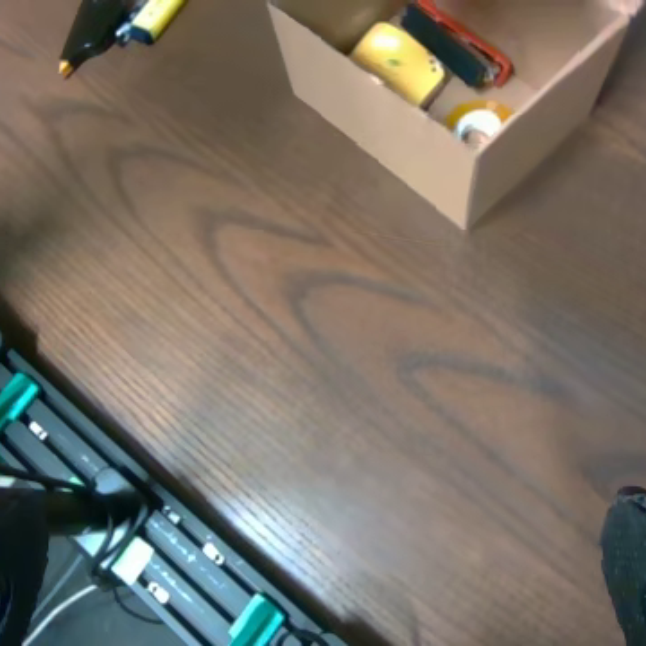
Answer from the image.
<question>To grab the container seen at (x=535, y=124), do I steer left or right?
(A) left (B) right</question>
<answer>(B) right</answer>
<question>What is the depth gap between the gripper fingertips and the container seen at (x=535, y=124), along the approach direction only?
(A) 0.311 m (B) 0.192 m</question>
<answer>(A) 0.311 m</answer>
